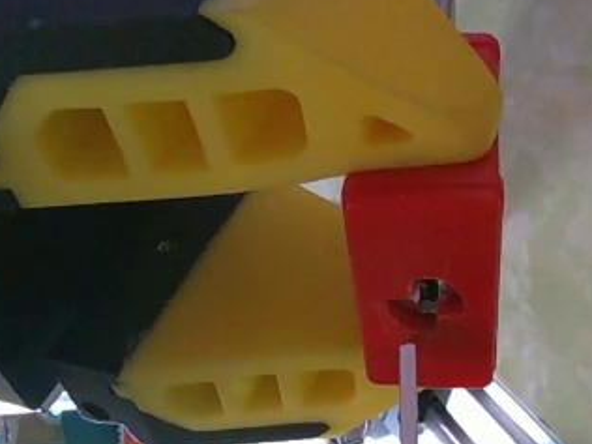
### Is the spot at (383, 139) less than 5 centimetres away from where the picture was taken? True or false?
False.

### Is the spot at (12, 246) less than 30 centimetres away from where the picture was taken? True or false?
True.

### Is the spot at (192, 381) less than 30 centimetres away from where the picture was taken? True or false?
True.

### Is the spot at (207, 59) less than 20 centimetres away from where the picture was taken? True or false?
True.

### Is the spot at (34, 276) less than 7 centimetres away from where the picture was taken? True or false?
False.

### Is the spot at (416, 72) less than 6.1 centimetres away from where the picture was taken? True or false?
False.

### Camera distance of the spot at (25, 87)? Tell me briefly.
Roughly 9.0 centimetres from the viewpoint.

